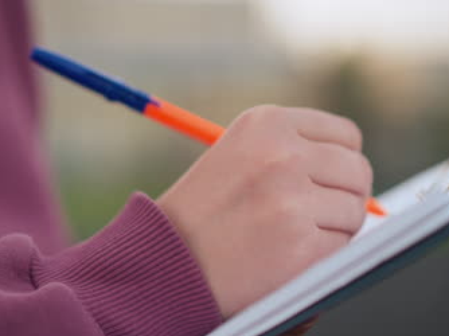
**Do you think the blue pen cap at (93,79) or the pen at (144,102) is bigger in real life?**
the pen

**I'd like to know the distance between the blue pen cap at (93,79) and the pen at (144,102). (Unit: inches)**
0.9 in

